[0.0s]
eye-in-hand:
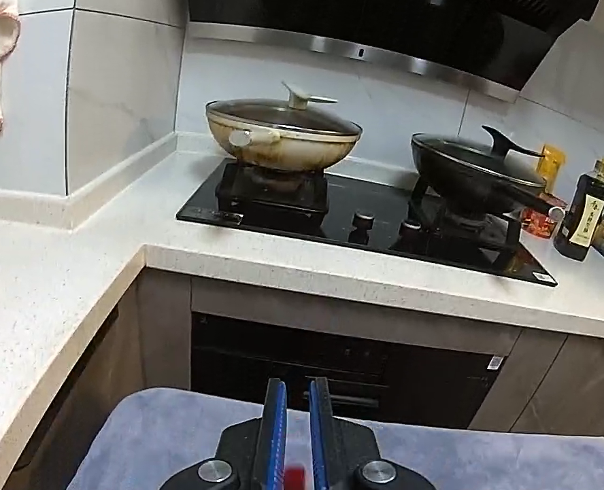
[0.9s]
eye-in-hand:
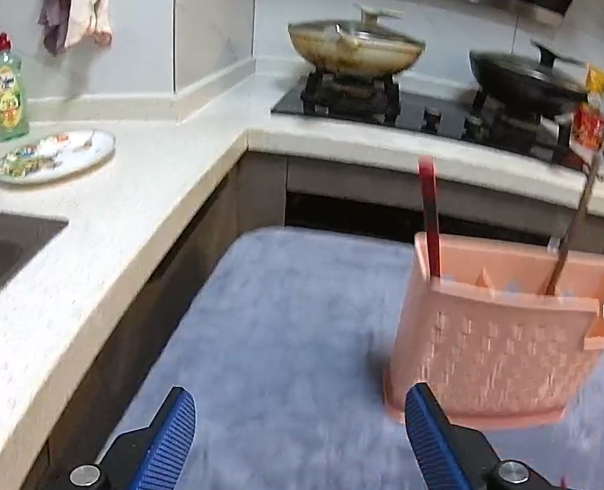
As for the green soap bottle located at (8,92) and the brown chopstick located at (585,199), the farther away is the green soap bottle.
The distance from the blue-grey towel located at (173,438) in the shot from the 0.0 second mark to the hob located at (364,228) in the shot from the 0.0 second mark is 508 millimetres.
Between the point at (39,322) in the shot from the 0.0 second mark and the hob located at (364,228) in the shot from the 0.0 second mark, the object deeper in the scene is the hob located at (364,228) in the shot from the 0.0 second mark.
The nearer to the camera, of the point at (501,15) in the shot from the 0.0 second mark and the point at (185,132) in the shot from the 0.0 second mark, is the point at (501,15) in the shot from the 0.0 second mark.
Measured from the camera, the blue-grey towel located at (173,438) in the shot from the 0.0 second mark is 386 millimetres away.
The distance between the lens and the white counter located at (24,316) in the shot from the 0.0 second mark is 406 millimetres.
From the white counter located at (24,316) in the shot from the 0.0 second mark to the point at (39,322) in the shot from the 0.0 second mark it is 26 millimetres.
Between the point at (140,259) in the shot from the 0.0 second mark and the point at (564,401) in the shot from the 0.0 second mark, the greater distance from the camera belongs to the point at (564,401) in the shot from the 0.0 second mark.
